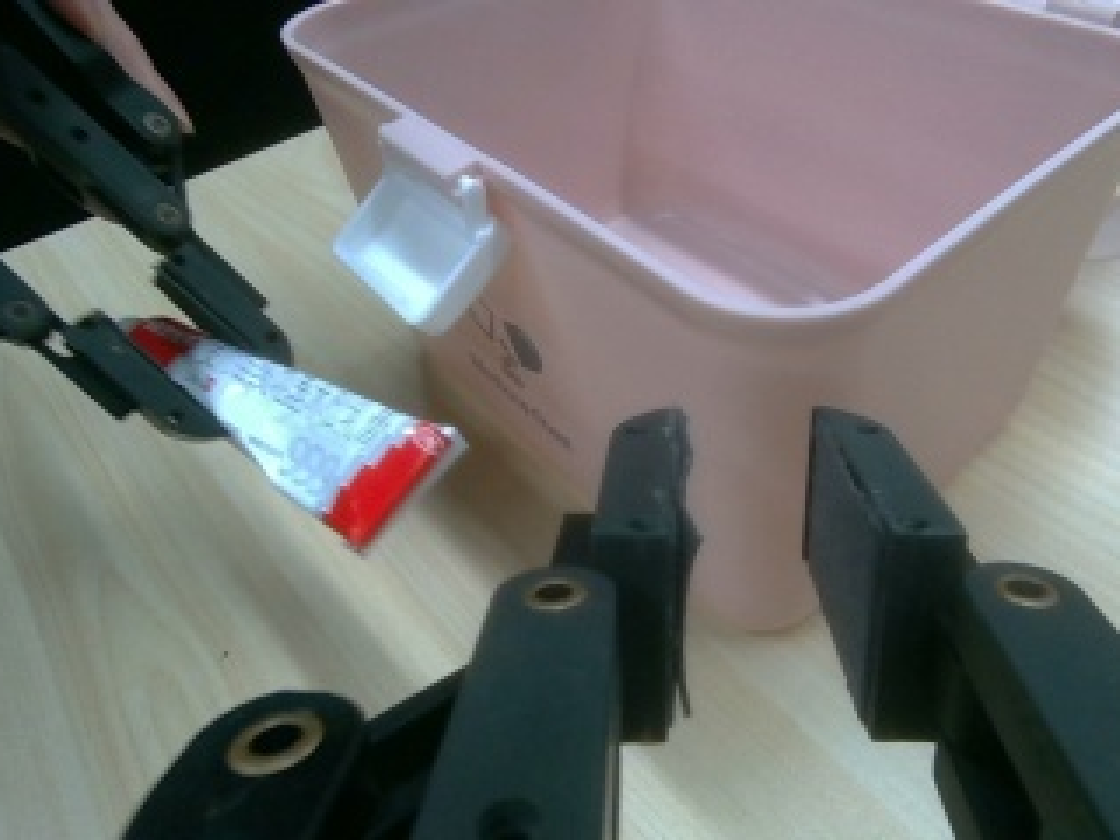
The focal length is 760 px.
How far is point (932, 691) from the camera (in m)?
0.08
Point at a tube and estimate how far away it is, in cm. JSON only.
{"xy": [309, 435], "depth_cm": 17.8}
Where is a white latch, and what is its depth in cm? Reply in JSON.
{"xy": [421, 246], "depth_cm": 18.5}
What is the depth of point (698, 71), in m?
0.32
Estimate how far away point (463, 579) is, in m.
0.24
